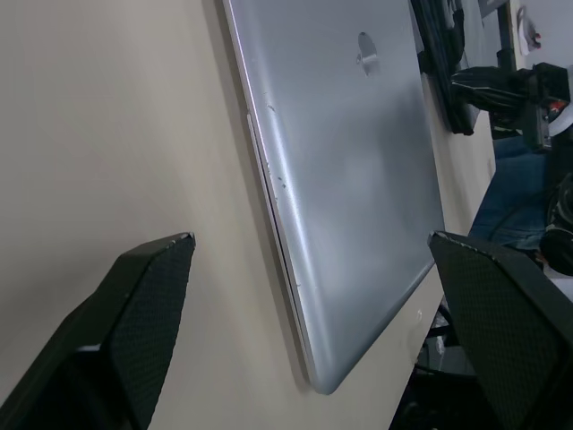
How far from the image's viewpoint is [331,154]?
166mm

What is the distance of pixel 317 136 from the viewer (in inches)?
6.25

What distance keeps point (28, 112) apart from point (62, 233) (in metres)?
0.031

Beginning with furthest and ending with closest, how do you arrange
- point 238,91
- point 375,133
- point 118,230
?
point 375,133
point 238,91
point 118,230

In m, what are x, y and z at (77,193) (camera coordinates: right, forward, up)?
(-0.055, 0.092, 0.005)

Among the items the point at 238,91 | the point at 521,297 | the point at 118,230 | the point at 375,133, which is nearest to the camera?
the point at 521,297

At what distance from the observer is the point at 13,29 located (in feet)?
0.282

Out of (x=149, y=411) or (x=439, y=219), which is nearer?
(x=149, y=411)

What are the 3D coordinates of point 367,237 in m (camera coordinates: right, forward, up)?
(0.043, 0.188, -0.013)

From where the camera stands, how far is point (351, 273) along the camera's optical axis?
171mm

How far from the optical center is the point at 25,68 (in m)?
0.087

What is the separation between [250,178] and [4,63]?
0.258ft

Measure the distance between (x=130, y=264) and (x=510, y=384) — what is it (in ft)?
0.261

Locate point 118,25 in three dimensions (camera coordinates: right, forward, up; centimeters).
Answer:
(-5.1, 10.5, 5.7)

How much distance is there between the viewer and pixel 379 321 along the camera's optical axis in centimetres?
19.2

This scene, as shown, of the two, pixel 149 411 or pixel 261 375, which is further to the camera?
pixel 261 375

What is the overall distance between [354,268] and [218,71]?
109 millimetres

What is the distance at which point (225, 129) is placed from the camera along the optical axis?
13.0cm

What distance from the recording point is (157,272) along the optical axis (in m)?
0.075

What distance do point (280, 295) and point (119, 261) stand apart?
79 millimetres

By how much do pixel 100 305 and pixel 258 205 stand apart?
0.265ft

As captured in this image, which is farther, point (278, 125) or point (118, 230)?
point (278, 125)

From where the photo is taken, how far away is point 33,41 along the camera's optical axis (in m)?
0.089
